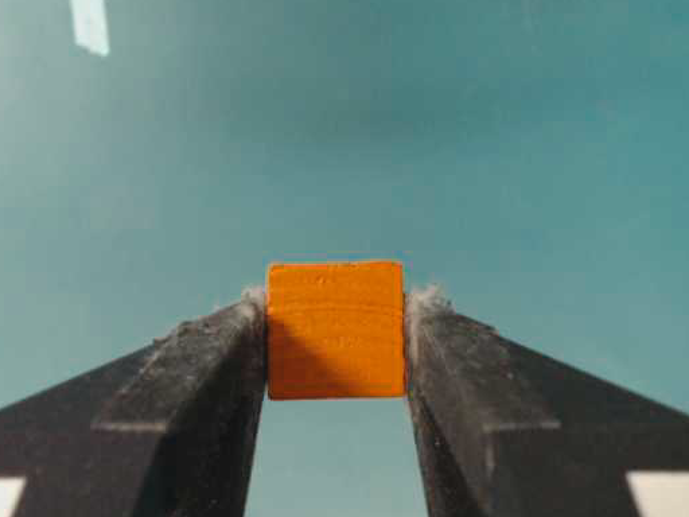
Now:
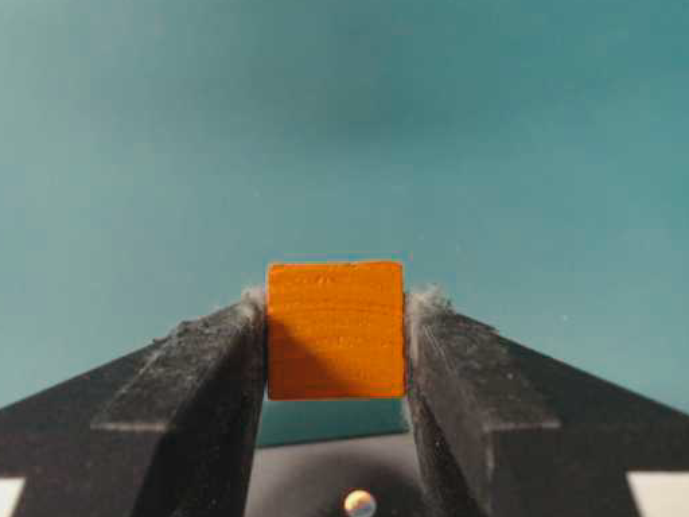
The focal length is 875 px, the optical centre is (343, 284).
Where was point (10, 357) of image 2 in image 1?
out of view
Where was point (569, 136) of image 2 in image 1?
[579, 331]
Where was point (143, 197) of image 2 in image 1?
hidden
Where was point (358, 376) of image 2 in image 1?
moved
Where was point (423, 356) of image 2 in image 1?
on the gripper
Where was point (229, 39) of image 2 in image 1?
[225, 224]
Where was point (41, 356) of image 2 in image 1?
out of view
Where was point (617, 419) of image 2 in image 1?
on the gripper
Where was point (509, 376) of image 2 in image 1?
on the gripper
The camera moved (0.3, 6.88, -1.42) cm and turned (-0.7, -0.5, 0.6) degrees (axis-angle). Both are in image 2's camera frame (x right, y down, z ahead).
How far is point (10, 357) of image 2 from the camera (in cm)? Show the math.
In image 1: out of view, so can't triangulate
Depth: about 33.1 cm
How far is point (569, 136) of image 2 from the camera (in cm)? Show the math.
In image 1: (579, 331)
Lens distortion: small
With the camera's turn undone = (579, 331) rotated by (0.7, 0.5, -0.6) degrees = (587, 318)
Disparity in y = 318 - 136 = 182 px
Pixels from centre = 318 - 284 = 34 px
Depth = (focal length * move down - pixels from centre * move ahead) / disparity = (875 * 6.88 - 34 * (-1.42)) / 182 = (6020 - (-48.28)) / 182 = 6068.28 / 182 = 33.3 cm
